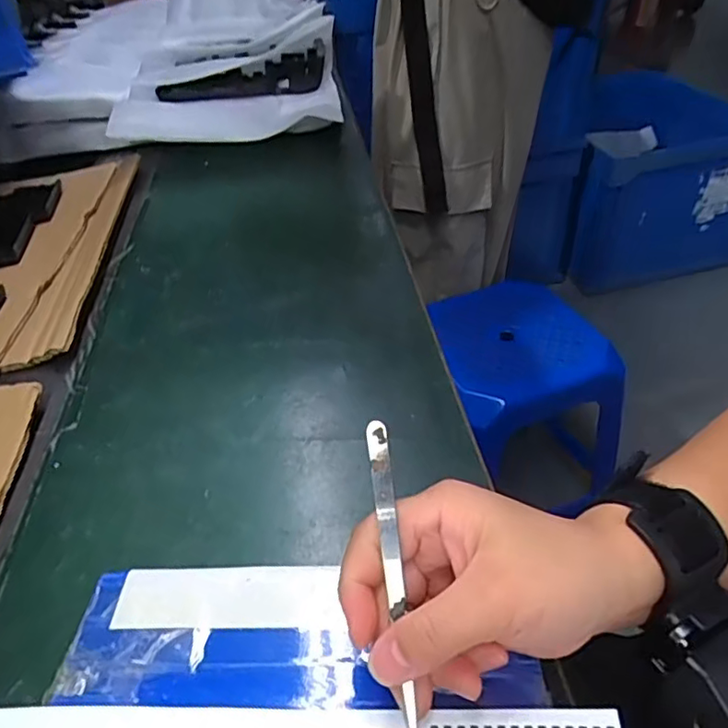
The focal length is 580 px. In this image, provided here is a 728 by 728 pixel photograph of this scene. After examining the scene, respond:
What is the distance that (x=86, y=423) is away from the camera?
380 mm

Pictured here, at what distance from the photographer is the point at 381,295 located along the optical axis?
47.6cm

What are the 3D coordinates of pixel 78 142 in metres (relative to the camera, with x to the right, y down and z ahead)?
(-0.362, -0.281, 0.730)

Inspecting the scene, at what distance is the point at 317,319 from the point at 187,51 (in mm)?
594

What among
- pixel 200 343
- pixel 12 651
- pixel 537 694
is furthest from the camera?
pixel 200 343

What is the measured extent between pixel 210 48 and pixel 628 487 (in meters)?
0.850

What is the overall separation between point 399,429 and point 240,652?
0.156 metres

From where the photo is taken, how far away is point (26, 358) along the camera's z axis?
41.8cm

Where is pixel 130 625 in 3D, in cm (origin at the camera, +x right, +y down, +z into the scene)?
(-10.9, 12.1, 26.7)

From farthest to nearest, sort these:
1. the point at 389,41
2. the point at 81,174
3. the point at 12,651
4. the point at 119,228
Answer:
the point at 389,41 > the point at 81,174 > the point at 119,228 > the point at 12,651

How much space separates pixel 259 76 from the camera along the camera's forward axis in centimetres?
76.5

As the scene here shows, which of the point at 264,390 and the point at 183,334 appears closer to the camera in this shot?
the point at 264,390

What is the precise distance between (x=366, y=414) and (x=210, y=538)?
12.0 cm

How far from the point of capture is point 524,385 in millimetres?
830

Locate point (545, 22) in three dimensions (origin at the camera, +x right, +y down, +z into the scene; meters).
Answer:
(0.241, -0.454, 0.765)

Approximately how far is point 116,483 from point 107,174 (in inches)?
18.30

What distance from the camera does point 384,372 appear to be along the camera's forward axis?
40.1 cm

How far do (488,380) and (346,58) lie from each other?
0.757m

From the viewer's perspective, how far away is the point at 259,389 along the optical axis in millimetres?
394

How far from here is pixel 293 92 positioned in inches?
28.66

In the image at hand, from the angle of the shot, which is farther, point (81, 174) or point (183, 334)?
point (81, 174)

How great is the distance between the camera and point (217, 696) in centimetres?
23.8

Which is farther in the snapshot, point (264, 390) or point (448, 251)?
point (448, 251)
